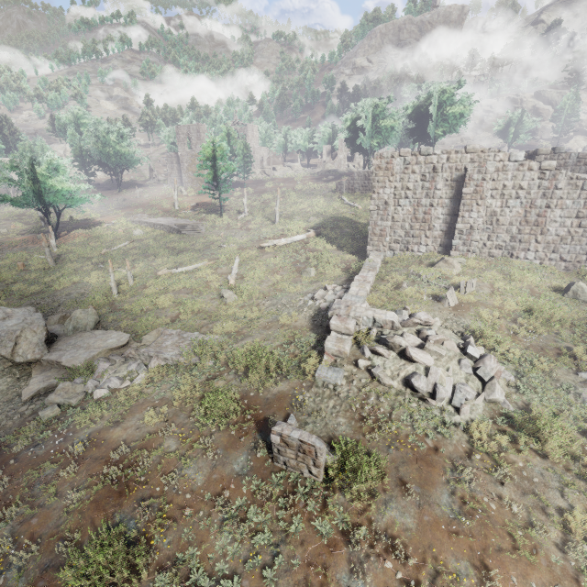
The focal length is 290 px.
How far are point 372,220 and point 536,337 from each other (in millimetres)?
10848

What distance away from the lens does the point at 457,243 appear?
17594 millimetres

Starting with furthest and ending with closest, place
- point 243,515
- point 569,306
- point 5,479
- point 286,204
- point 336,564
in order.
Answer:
point 286,204 > point 569,306 > point 5,479 > point 243,515 > point 336,564

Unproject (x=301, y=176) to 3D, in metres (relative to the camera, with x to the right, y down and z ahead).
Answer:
(1.43, -21.52, 54.00)

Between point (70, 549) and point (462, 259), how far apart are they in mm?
18979

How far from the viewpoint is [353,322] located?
35.5 feet

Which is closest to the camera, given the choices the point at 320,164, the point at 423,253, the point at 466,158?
the point at 466,158

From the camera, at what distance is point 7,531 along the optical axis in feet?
21.0

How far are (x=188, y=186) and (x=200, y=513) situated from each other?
205 ft

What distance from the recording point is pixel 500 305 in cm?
1306

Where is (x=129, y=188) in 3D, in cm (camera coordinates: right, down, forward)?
(-3734, -2395, 6694)

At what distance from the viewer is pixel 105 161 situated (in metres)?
59.2

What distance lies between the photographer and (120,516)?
21.5 ft

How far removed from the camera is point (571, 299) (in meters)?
13.7

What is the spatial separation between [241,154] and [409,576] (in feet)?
177

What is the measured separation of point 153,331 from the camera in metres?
14.0

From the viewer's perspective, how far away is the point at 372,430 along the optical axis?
26.7 feet

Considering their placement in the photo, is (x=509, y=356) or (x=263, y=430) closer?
(x=263, y=430)

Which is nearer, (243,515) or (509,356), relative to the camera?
(243,515)

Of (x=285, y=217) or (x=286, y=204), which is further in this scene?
(x=286, y=204)

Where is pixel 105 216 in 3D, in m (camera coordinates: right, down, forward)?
(-29.36, -11.93, 45.72)

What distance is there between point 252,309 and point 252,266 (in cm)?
647

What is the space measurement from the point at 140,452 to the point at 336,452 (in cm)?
514
